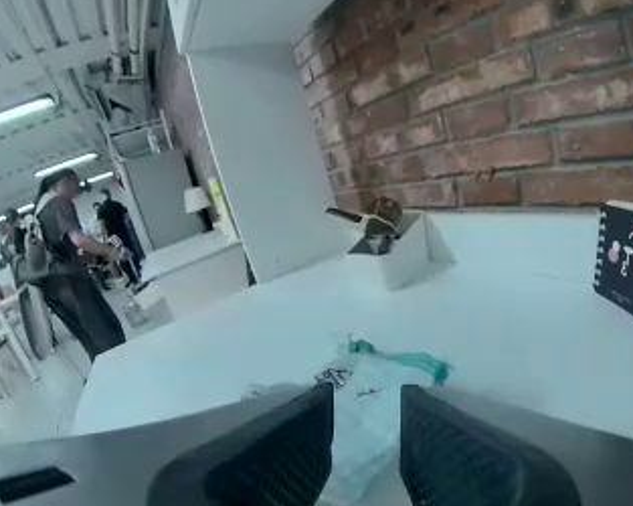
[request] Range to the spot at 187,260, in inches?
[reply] 58.3
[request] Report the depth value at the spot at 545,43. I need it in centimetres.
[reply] 26.8
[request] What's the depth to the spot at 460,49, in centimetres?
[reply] 37.3
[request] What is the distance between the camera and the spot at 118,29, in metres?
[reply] 1.937
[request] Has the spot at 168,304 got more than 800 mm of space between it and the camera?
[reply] yes
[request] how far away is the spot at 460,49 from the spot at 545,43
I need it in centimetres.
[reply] 13.4
